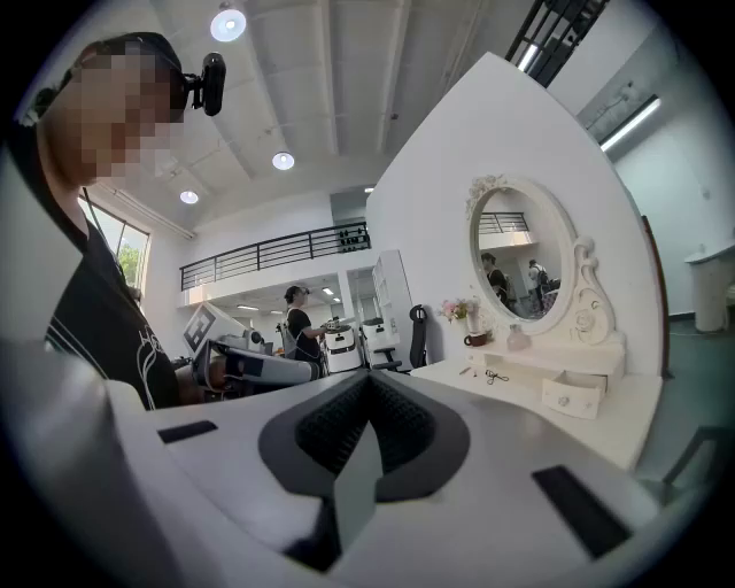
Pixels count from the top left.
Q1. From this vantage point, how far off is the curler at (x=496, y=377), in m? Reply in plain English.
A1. Maybe 0.57 metres.

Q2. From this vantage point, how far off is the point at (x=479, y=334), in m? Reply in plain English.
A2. Maybe 0.79 metres.

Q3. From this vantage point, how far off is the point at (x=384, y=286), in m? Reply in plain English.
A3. Maybe 2.32 metres.

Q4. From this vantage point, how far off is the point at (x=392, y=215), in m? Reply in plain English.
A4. Maybe 2.12 metres.

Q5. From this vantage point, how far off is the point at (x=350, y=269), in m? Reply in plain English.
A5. Maybe 4.11 metres.

